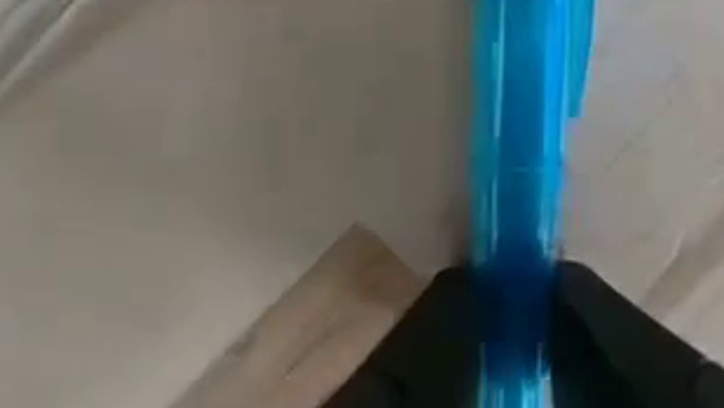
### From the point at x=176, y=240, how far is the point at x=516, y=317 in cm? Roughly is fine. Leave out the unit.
4

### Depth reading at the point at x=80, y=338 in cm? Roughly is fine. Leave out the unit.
9

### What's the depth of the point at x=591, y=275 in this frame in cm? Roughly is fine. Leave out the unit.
9

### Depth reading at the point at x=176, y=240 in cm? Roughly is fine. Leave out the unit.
9

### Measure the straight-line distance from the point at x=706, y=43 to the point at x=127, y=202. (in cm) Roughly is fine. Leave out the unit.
7

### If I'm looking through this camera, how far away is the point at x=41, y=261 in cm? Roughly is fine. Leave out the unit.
9

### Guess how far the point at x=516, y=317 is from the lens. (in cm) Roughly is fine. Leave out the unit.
9

